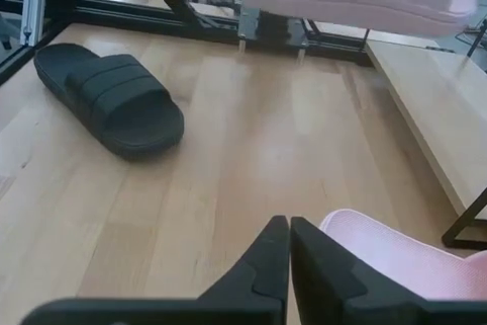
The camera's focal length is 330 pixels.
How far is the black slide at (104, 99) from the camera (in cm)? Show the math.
Physical size ≈ 9.1 cm
Endpoints: (81, 123), (141, 64)
Apparent size = √((141 − 81)² + (123 − 64)²) = 84 px
Depth = focal length × physical size ÷ apparent size = 330 × 9.1 ÷ 84 = 35.8 cm
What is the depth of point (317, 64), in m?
0.580
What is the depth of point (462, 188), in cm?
32.6
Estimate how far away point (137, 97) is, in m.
0.340
